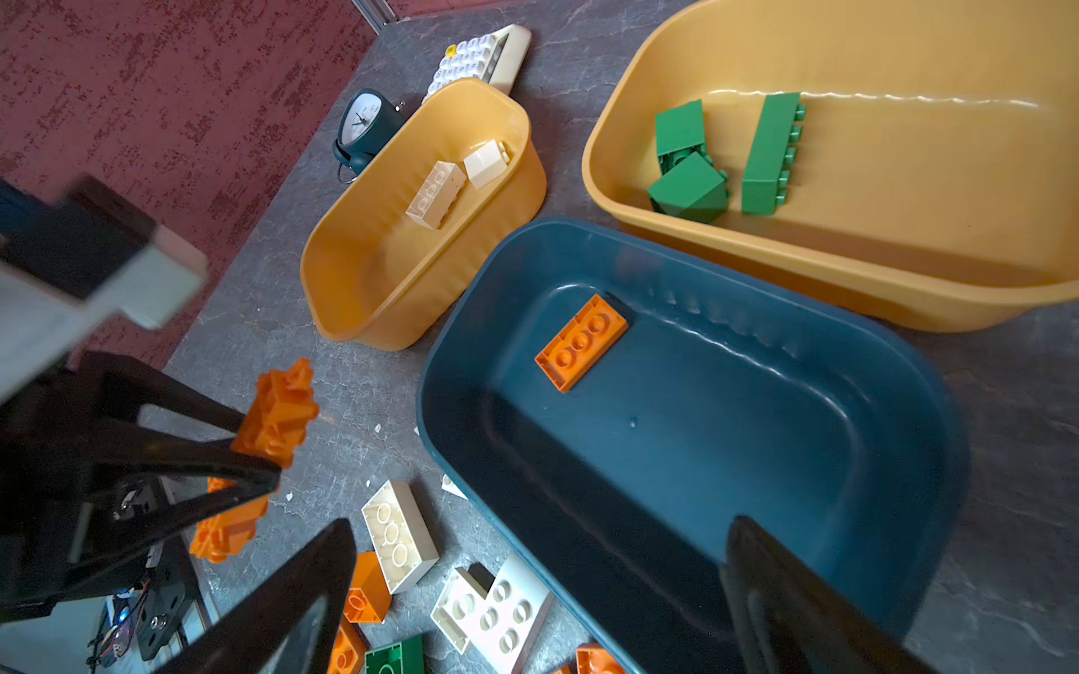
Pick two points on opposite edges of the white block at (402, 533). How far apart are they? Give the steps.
True size ≈ 4.1 cm
Endpoints: (373, 544), (425, 525)
Size in pixels = √((425 - 373)² + (544 - 525)²) = 55 px
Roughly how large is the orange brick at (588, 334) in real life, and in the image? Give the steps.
True size ≈ 6.4 cm
Endpoints: (548, 377), (613, 309)
Size in pixels = √((613 - 548)² + (377 - 309)²) = 94 px
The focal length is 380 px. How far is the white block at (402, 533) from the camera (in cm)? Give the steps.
Distance from the camera = focal length × true size / size in pixels = 380 × 4.1 / 55 = 28.3 cm
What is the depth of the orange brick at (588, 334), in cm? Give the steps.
Distance from the camera = focal length × true size / size in pixels = 380 × 6.4 / 94 = 25.9 cm
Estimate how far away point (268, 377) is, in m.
0.205
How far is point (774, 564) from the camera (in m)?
0.076
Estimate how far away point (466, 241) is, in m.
0.306
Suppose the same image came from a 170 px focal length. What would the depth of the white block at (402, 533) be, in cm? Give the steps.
Distance from the camera = focal length × true size / size in pixels = 170 × 4.1 / 55 = 12.7 cm
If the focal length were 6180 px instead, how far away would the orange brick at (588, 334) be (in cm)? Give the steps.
Distance from the camera = focal length × true size / size in pixels = 6180 × 6.4 / 94 = 420.8 cm
